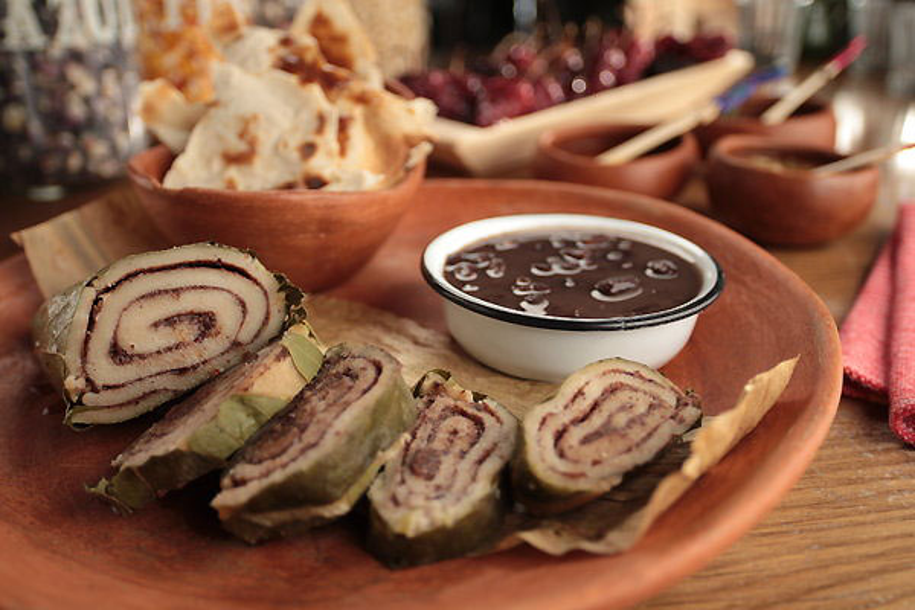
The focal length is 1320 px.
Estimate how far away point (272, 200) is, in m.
0.508
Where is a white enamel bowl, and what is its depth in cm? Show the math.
Pixel: (563, 333)
Edges: (429, 284), (703, 308)
Span in pixels = √((703 - 429)² + (308 - 284)²) = 275 px
Physical span ≈ 10.3 cm
Depth = focal length × physical span / span in pixels = 1320 × 10.3 / 275 = 49.4 cm
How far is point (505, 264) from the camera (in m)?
0.533
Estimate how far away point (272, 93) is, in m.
0.551
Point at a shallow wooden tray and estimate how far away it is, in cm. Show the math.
Pixel: (584, 110)
Edges: (435, 156), (752, 64)
Span in pixels = √((752 - 435)² + (156 - 64)²) = 330 px
Physical span ≈ 20.6 cm
Depth = focal length × physical span / span in pixels = 1320 × 20.6 / 330 = 82.4 cm
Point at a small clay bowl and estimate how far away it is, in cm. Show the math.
Pixel: (276, 220)
Edges: (139, 199), (386, 235)
Span in pixels = √((386 - 139)² + (235 - 199)²) = 250 px
Physical span ≈ 9.9 cm
Depth = focal length × physical span / span in pixels = 1320 × 9.9 / 250 = 52.3 cm
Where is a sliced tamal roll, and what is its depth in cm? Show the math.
Pixel: (157, 327)
Edges: (44, 366), (285, 281)
Span in pixels = √((285 - 44)² + (366 - 281)²) = 256 px
Physical span ≈ 9.0 cm
Depth = focal length × physical span / span in pixels = 1320 × 9.0 / 256 = 46.4 cm
